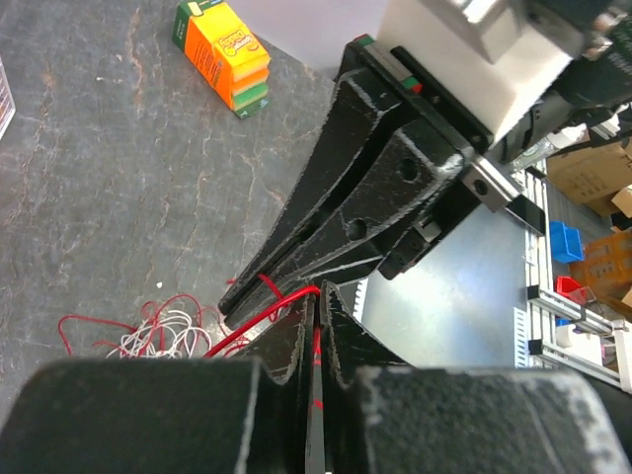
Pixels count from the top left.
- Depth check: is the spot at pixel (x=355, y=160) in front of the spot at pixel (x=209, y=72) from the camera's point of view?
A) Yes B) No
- A) Yes
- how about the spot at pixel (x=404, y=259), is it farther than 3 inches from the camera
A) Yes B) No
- A) Yes
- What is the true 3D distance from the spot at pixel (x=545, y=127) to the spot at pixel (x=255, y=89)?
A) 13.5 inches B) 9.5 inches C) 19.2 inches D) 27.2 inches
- C) 19.2 inches
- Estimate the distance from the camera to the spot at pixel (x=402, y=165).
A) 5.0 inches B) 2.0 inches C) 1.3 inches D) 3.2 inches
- A) 5.0 inches
